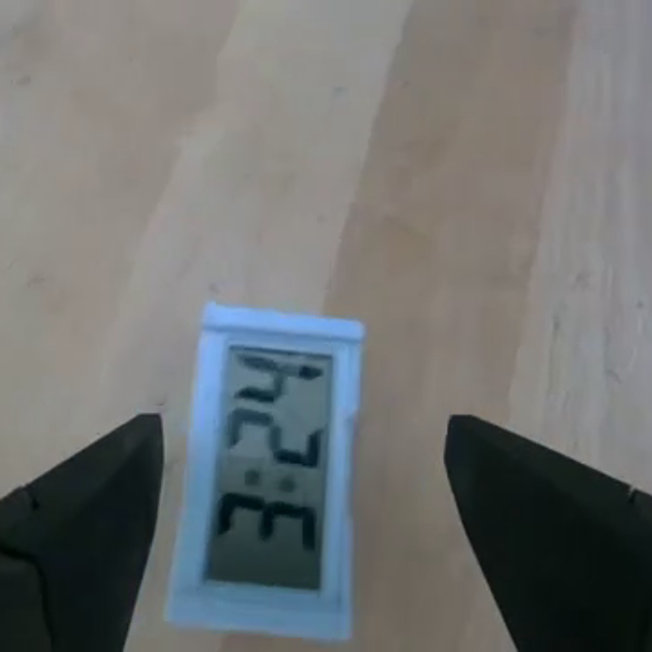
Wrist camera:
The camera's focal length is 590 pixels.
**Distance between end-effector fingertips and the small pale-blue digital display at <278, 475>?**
0.009 meters

